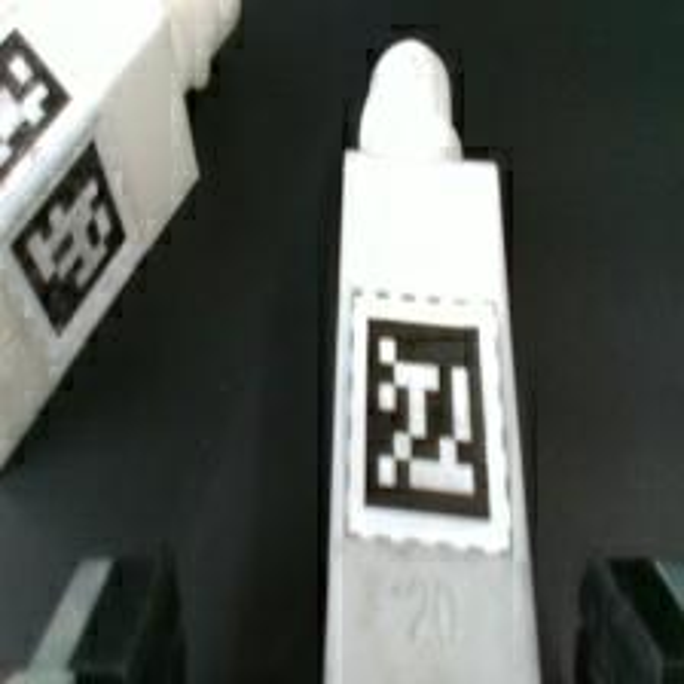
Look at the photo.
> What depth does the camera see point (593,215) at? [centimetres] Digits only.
13.2
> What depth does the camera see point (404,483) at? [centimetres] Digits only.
7.6
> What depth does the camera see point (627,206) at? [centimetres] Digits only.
13.4
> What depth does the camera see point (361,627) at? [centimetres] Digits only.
6.9
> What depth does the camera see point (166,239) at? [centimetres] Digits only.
12.5
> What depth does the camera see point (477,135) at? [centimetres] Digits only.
13.9
